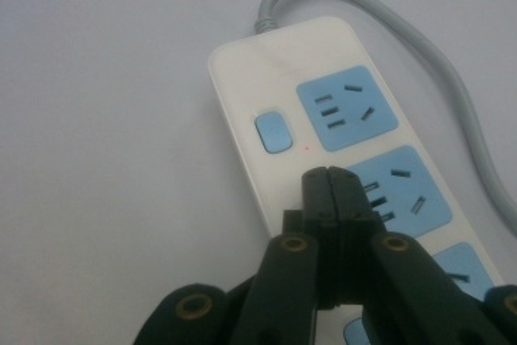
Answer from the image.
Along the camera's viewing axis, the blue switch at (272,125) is thirteen centimetres out.
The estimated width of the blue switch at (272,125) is one centimetre.
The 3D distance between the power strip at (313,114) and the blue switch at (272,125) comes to two centimetres.
